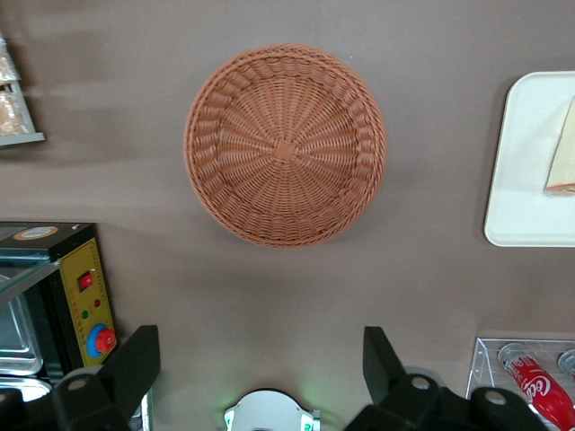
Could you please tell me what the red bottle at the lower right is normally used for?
Holding a drink
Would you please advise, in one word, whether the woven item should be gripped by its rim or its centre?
Rim
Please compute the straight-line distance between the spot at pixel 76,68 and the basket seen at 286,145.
Straight line: 35 cm.
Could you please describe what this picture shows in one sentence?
A round woven wicker basket sits on a plain grey-brown surface, surrounded by a white tray with a pale wedge-shaped item, a black and yellow appliance, a red bottle in a clear container, and dark gripper fingers at the bottom edge.
